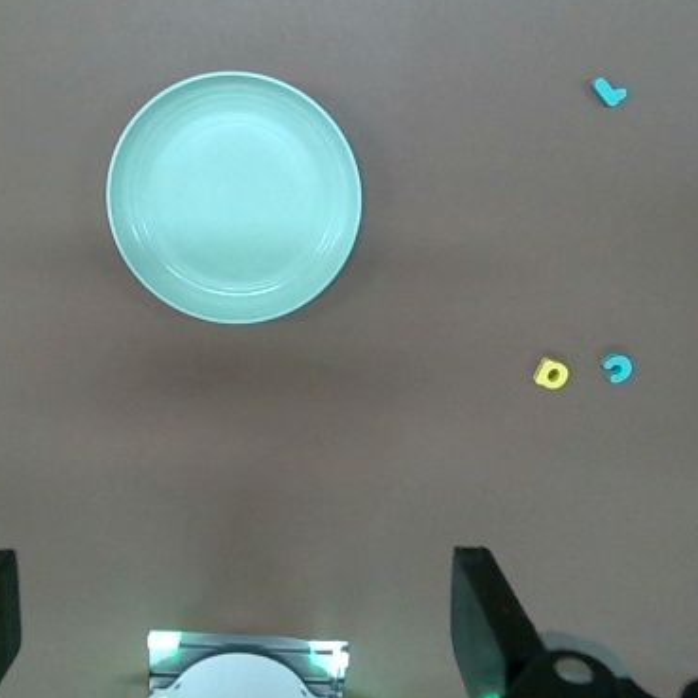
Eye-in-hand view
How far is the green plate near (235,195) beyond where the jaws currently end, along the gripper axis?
approximately 43.6 cm
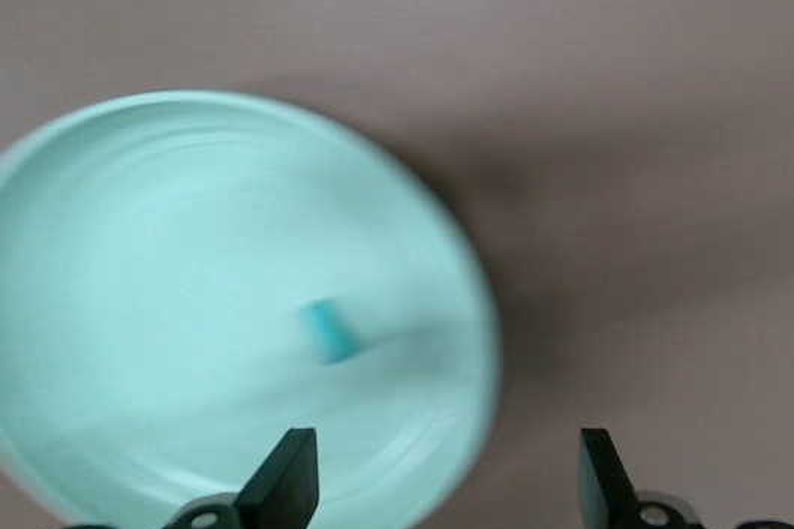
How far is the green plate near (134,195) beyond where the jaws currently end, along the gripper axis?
approximately 5.6 cm
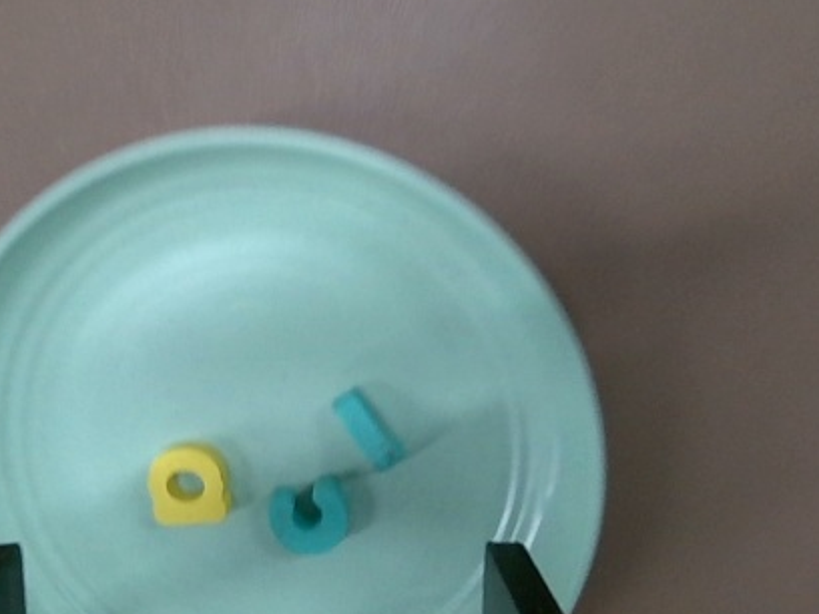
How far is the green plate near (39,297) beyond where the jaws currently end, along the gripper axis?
approximately 7.6 cm
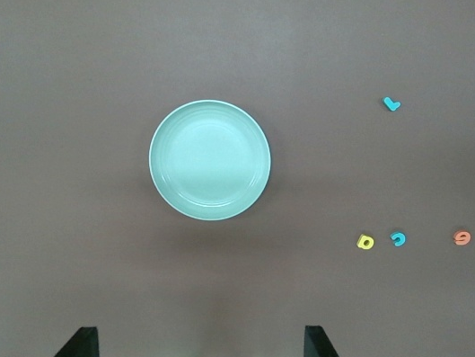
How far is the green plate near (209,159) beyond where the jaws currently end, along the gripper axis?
approximately 43.2 cm
